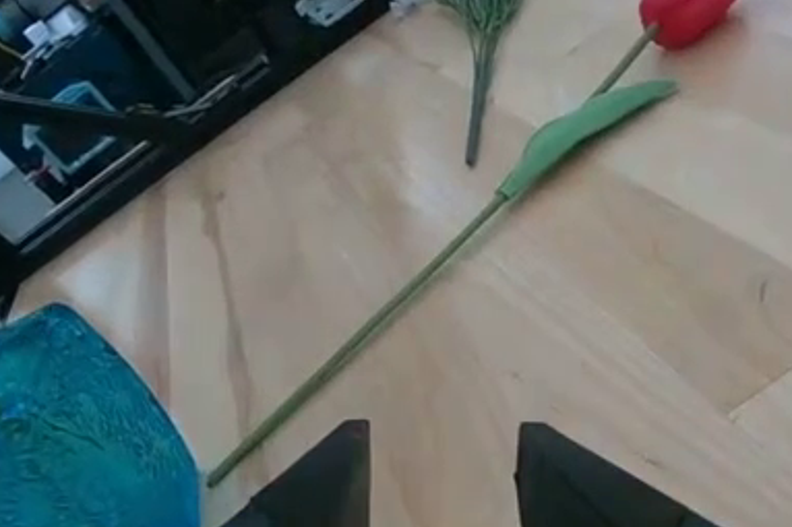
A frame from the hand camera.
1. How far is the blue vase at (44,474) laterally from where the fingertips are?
The TCP must translate sideways to align with the blue vase at (44,474), by 12.0 cm to the left.
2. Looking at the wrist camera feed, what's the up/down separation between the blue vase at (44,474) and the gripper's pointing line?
In tool coordinates, the vertical delta from the gripper's pointing axis to the blue vase at (44,474) is 6.3 cm down.
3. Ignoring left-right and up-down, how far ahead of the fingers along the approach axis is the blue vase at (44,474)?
Along the gripper's pointing direction, the blue vase at (44,474) lies ahead of the fingertips by 8.9 cm.
